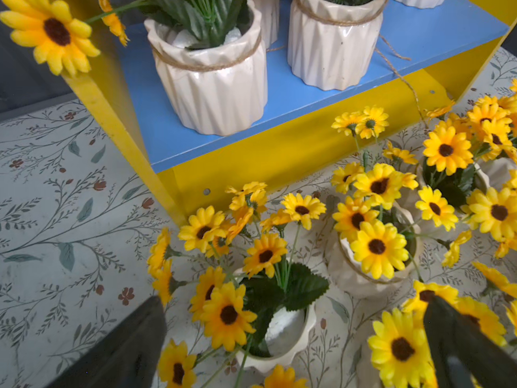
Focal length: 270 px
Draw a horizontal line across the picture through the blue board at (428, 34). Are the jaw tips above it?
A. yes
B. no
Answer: B. no
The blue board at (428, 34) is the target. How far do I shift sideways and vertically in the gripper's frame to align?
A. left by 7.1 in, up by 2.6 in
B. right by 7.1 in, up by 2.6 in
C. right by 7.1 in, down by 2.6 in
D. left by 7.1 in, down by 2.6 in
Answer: B. right by 7.1 in, up by 2.6 in
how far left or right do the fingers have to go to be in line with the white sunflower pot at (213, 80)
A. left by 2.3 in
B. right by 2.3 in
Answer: A. left by 2.3 in
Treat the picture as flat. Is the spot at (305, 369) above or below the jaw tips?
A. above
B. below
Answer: B. below
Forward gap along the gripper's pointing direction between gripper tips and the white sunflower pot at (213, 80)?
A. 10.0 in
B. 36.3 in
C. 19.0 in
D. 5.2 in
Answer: D. 5.2 in
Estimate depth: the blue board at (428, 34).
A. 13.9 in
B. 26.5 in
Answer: A. 13.9 in
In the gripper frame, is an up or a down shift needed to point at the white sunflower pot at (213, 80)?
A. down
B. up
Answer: B. up
